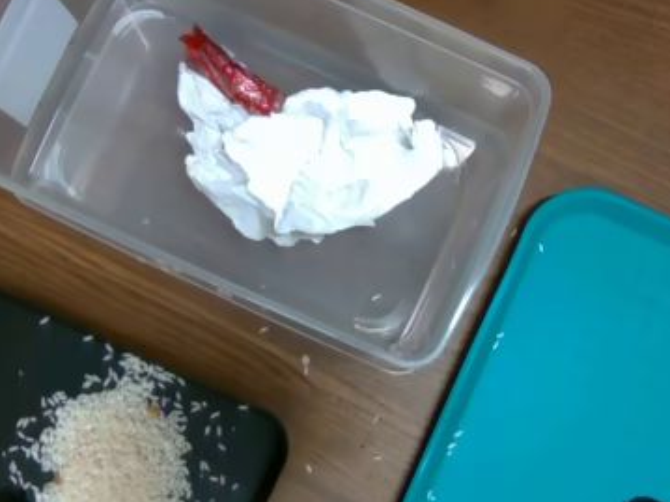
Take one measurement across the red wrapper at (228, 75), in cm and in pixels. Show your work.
Actual size: about 8.0 cm
Endpoints: (182, 38), (275, 112)
Apparent size = sqrt((275 - 182)^2 + (112 - 38)^2) = 119 px
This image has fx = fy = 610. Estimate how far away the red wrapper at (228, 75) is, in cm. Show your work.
Depth = focal length * actual size / apparent size = 610 * 8.0 / 119 = 41.0 cm
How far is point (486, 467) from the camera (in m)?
0.418
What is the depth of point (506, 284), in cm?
41.9
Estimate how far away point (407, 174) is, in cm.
40.9
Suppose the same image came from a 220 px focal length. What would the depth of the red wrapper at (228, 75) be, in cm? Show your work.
Depth = focal length * actual size / apparent size = 220 * 8.0 / 119 = 14.8 cm
